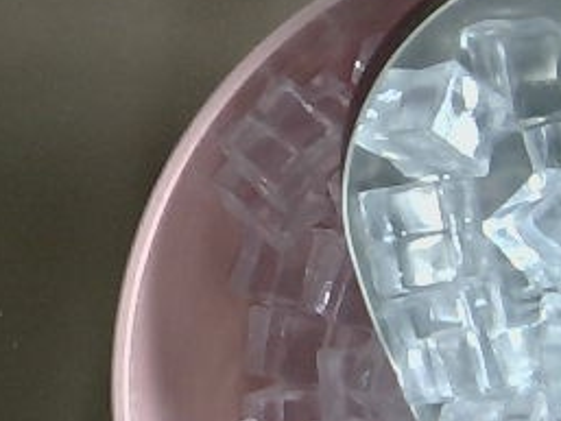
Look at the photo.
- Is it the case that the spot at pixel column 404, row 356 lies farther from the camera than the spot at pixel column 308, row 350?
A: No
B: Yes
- A
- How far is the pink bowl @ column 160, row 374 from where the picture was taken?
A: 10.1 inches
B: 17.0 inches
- A
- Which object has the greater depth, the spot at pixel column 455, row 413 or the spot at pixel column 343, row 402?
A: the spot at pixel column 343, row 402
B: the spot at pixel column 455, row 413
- A
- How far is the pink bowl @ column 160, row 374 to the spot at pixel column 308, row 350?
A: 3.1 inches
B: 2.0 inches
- B
